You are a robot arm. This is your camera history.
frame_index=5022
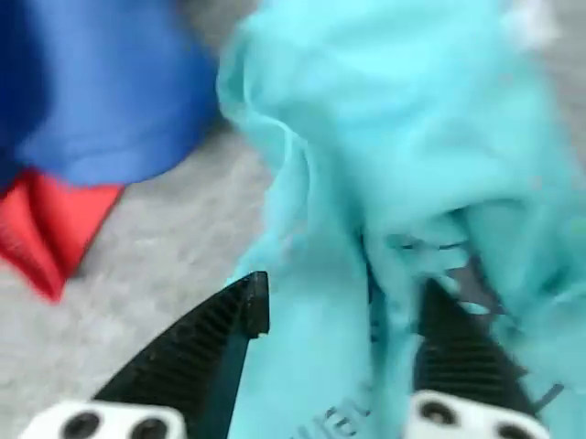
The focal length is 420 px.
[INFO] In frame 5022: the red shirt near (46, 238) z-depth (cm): 15
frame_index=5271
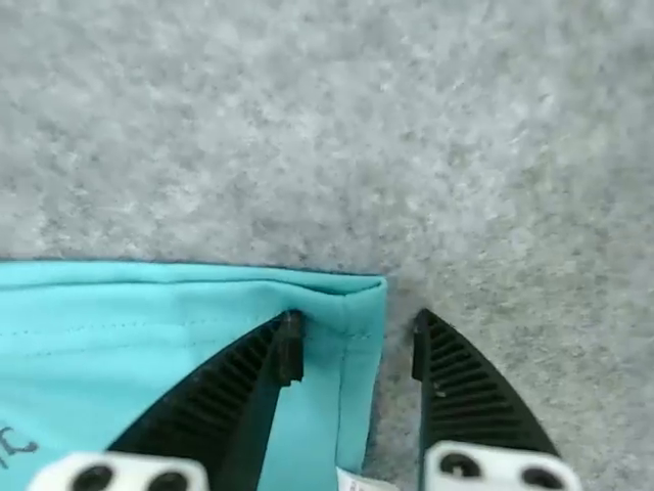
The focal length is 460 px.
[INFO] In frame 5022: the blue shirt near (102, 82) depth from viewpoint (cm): 11
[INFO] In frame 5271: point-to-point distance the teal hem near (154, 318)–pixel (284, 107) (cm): 6
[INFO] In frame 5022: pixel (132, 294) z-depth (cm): 17
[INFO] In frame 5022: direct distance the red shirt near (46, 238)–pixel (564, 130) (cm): 19
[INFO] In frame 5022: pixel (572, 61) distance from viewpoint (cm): 14
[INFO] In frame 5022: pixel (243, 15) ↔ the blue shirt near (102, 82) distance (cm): 5
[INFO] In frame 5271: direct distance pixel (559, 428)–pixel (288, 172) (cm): 11
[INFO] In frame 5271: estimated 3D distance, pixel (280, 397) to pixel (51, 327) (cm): 6
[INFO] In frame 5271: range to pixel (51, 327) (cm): 12
